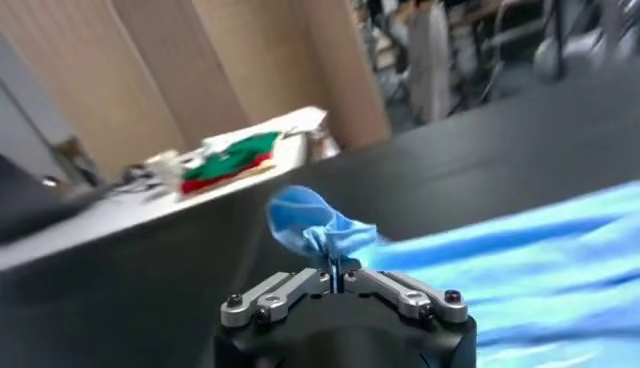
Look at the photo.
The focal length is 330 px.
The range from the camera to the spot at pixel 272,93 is 1.77 m.
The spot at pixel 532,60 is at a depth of 3.23 m.
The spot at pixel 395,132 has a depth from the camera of 2.97 m.
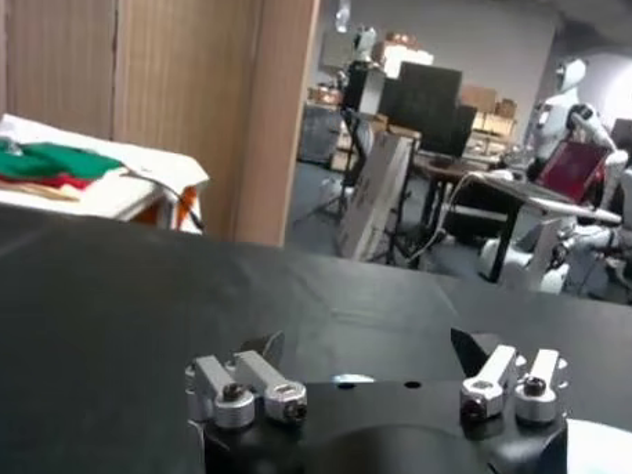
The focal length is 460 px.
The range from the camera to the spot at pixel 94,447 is 0.29 m.
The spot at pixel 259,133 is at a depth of 1.80 m.
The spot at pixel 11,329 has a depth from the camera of 0.39 m.
